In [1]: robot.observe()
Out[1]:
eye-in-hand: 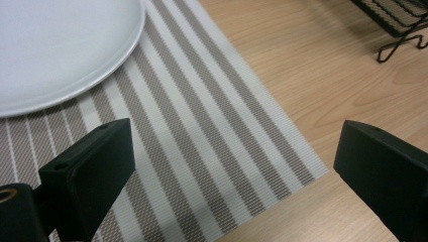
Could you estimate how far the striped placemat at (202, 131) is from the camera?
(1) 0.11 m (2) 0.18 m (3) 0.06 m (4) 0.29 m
2
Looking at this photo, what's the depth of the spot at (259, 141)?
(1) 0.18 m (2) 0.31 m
1
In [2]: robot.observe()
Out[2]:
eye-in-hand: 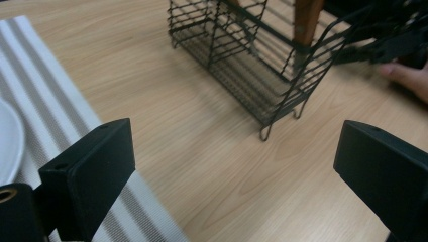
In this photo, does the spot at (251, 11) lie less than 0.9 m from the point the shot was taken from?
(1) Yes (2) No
1
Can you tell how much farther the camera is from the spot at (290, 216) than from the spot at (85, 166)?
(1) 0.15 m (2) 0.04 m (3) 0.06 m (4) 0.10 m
1
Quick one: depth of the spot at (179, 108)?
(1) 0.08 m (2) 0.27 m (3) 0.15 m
2
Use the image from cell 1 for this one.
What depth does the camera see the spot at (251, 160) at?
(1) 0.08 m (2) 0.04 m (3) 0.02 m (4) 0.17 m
4
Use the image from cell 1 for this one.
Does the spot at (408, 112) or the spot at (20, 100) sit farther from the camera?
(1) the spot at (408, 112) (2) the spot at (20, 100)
1
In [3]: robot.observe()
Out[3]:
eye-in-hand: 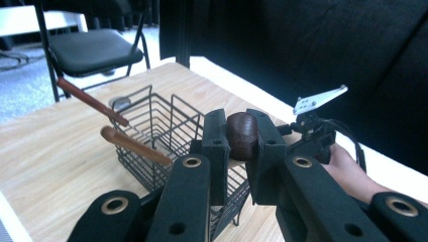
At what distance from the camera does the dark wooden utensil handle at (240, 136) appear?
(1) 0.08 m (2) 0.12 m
1
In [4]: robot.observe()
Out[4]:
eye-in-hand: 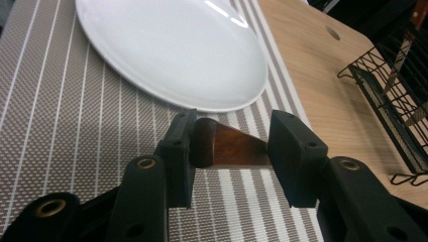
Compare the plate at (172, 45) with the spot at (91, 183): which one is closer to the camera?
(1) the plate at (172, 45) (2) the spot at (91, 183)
2
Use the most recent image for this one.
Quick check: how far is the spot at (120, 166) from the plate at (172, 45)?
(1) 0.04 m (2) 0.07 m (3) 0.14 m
3
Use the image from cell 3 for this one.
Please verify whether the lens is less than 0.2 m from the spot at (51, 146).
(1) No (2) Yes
1
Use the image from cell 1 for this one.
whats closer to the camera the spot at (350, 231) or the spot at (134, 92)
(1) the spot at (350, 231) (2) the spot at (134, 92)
1
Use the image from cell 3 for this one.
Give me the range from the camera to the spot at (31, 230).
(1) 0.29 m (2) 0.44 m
1
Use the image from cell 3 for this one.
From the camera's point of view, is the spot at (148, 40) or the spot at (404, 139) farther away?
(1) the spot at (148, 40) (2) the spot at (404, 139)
1
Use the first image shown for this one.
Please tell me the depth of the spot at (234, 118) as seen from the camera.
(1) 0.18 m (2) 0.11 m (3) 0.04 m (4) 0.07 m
1
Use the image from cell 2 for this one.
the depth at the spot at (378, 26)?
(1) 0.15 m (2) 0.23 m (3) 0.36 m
3
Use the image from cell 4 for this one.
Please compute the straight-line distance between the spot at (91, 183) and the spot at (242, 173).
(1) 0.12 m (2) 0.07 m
1
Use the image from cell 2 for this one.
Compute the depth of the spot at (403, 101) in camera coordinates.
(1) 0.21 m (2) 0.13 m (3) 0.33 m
3
